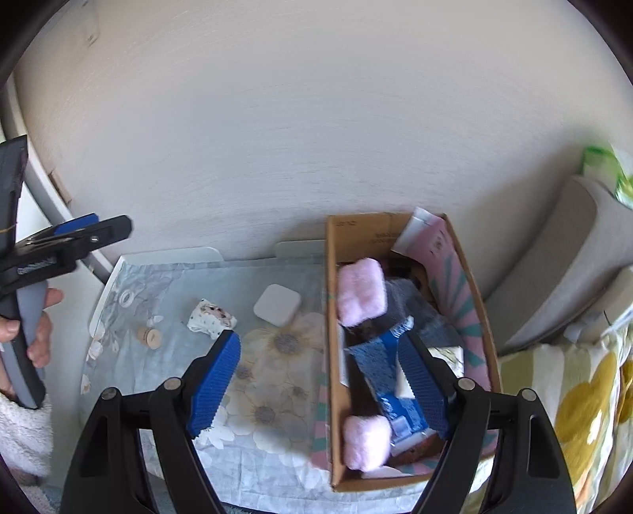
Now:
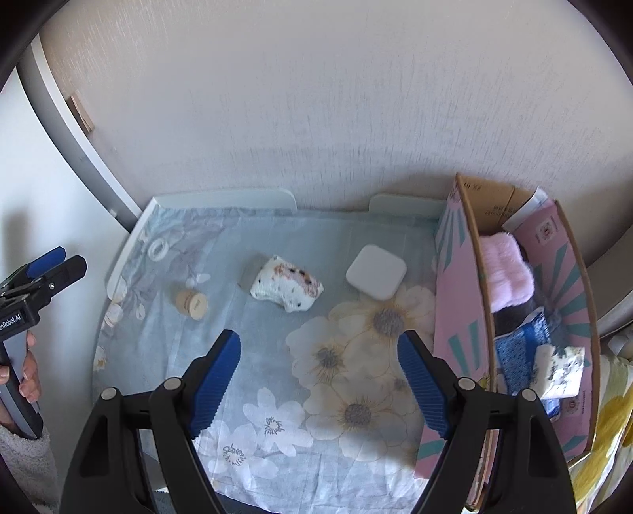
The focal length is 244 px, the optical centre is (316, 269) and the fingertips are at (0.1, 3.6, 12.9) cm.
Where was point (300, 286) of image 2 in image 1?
[217, 320]
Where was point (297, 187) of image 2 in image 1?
[219, 245]
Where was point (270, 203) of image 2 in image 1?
[204, 258]
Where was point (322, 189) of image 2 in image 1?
[237, 244]
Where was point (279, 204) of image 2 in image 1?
[210, 258]
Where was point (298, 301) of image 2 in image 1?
[217, 330]
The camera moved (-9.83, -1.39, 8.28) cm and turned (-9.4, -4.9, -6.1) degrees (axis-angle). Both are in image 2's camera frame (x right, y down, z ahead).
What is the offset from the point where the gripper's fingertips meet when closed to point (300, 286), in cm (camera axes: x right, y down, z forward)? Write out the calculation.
In image 1: (217, 320)
Lens distortion: too large to triangulate
Depth by eye ~ 25.1 cm
Right of the camera = (x - centre x) * depth / focal length = (300 - 316) * 25.1 / 244 = -1.6 cm
Down from the camera = (y - centre y) * depth / focal length = (286 - 269) * 25.1 / 244 = 1.7 cm
From the fingertips = (right, down, depth) - fingertips = (-1.6, 1.7, 25.1) - (0.1, 3.6, 12.9) = (-1.7, -1.9, 12.2) cm
Would closing now pinch that exact spot? no
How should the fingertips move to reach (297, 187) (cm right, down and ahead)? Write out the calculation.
In image 1: (219, 245)
Lens distortion: too large to triangulate
Depth by eye ~ 30.5 cm
Right of the camera ~ -2.5 cm
Down from the camera ~ -10.6 cm
From the fingertips = (right, down, depth) - fingertips = (-2.5, -10.6, 30.5) - (0.1, 3.6, 12.9) = (-2.6, -14.2, 17.6) cm
Would closing now pinch that exact spot? no
